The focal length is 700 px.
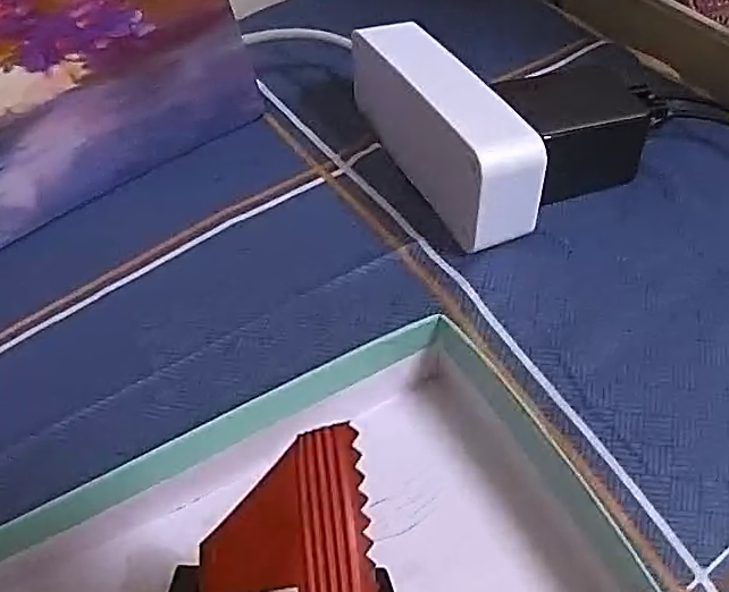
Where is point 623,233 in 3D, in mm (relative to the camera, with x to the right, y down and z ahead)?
(108, -28, 276)

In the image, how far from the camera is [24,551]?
0.189 metres

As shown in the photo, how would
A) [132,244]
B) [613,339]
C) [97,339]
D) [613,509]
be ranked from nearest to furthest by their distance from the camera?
[613,509], [613,339], [97,339], [132,244]

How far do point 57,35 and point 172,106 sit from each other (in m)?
0.067

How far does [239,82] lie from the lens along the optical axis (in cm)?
33.1

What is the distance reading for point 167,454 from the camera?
0.647ft

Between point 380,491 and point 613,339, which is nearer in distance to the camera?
point 380,491

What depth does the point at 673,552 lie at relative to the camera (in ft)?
0.624

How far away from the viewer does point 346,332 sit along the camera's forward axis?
255 millimetres

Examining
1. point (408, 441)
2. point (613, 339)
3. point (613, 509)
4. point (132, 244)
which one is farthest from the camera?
point (132, 244)

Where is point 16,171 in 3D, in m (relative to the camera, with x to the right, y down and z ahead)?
(-0.160, -0.063, 0.295)

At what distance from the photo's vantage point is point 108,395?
246mm

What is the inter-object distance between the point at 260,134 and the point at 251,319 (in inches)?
4.62

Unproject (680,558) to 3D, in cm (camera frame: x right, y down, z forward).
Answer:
(10.0, 7.6, 18.9)

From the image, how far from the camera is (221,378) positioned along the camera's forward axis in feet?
0.808

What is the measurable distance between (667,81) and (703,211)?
102mm

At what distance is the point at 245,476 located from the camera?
217mm

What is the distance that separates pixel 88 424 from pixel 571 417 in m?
0.172

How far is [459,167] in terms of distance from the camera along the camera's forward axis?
0.255m

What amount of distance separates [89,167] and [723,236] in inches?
11.39

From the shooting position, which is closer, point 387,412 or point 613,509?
point 613,509

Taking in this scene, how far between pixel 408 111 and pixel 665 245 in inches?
4.67
